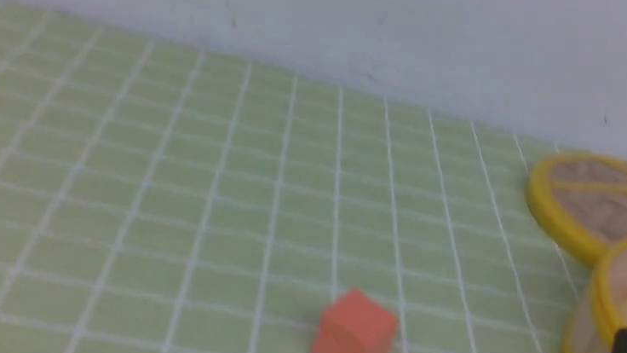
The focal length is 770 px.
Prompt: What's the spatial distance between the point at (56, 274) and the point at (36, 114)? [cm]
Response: Approximately 17.4 cm.

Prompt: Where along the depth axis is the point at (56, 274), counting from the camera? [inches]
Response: 16.7 in from the camera.

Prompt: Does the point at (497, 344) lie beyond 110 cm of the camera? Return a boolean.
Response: False

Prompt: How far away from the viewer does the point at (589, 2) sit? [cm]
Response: 68.0 cm.

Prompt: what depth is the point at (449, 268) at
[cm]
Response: About 51.9 cm from the camera.

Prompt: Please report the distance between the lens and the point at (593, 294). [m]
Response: Approximately 0.454 m.

